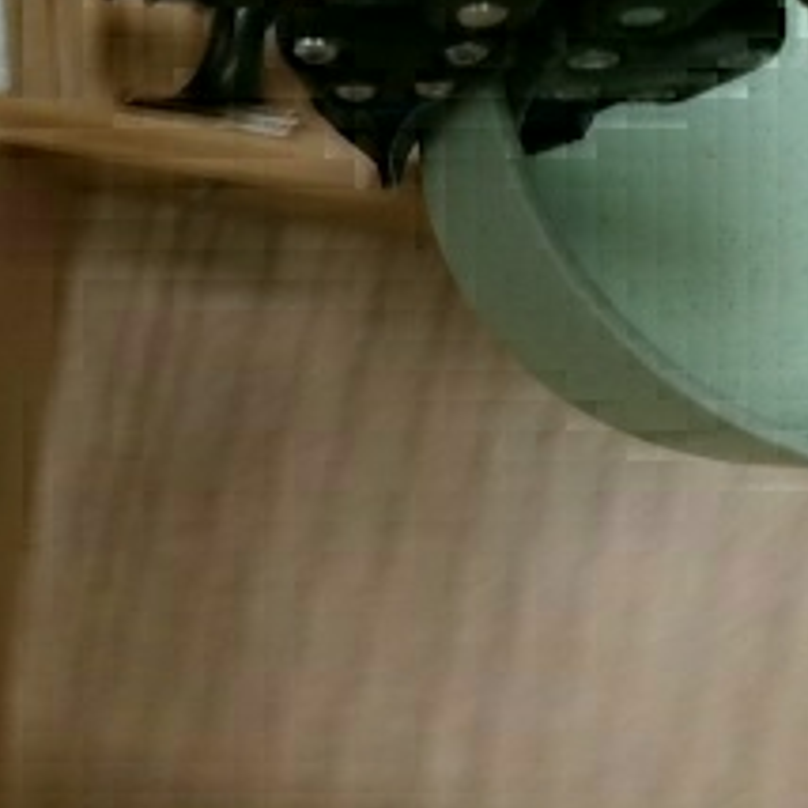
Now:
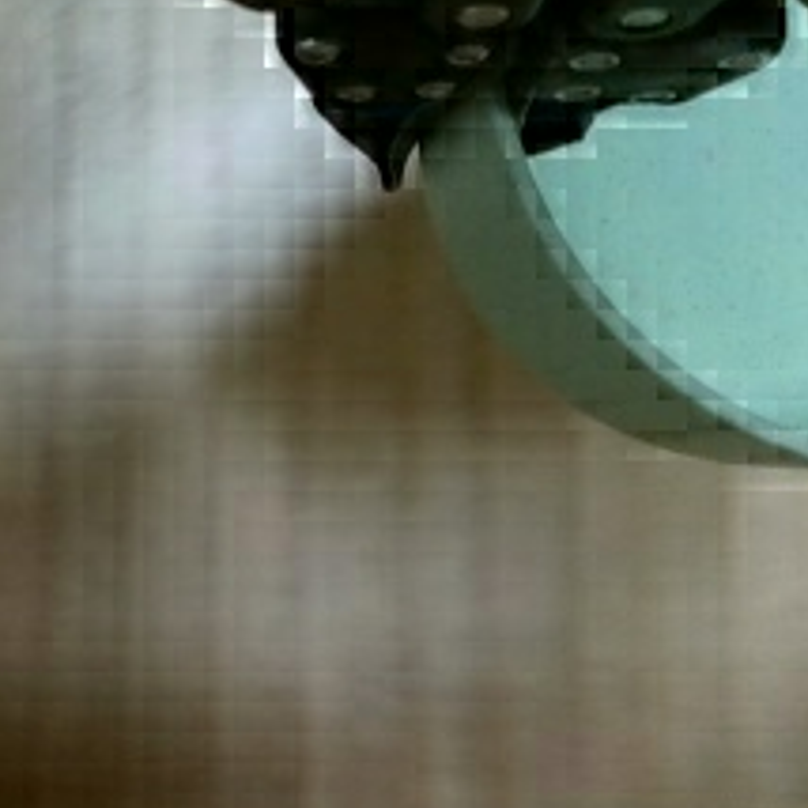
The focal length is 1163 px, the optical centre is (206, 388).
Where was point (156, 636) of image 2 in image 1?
[221, 770]
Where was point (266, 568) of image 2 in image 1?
[305, 746]
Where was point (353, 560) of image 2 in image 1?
[367, 757]
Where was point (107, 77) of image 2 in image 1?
[269, 378]
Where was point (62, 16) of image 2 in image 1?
[247, 329]
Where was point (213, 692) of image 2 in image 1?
out of view
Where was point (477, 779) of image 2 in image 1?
out of view
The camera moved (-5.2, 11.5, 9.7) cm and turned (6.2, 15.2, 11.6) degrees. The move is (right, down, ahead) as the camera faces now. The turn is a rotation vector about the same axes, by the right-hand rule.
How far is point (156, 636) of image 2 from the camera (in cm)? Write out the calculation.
Match in image 1: (221, 770)
Lens distortion: small
With the camera's turn undone = (221, 770) rotated by (-6.2, -15.2, -11.6) degrees = (-1, 947)
Disparity in y = 947 - 636 = 311 px
Pixels from centre = 947 - 388 = 559 px
Depth = (focal length * move down - pixels from centre * move ahead) / disparity = (1163 * 11.5 - 559 * 9.7) / 311 = (13374.5 - 5422.3) / 311 = 7952.2 / 311 = 25.6 cm
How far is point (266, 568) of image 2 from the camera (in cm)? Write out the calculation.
Match in image 1: (305, 746)
Lens distortion: small
With the camera's turn undone = (305, 746) rotated by (-6.2, -15.2, -11.6) degrees = (81, 894)
Disparity in y = 894 - 568 = 326 px
Pixels from centre = 894 - 388 = 506 px
Depth = (focal length * move down - pixels from centre * move ahead) / disparity = (1163 * 11.5 - 506 * 9.7) / 326 = (13374.5 - 4908.2) / 326 = 8466.3 / 326 = 26.0 cm
